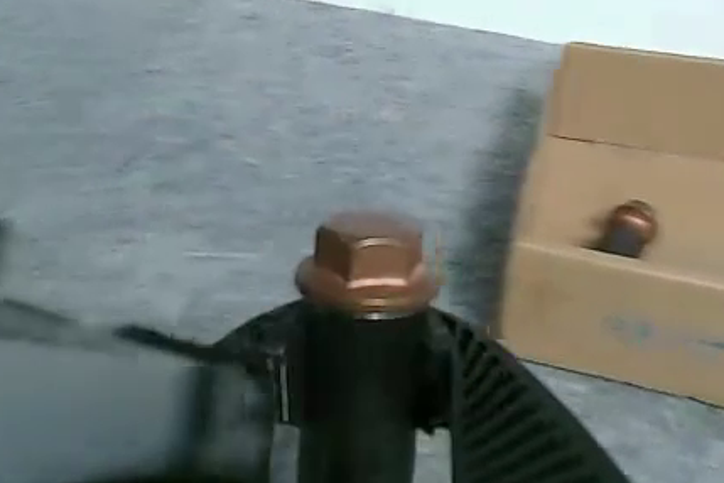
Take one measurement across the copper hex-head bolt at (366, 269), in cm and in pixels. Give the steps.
Real size ≈ 1.6 cm
Opposite edges: (366, 213), (366, 314)
Apparent size = 314 - 213 = 101 px
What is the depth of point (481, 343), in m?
0.114
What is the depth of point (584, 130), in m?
0.370
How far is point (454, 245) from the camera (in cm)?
31.2
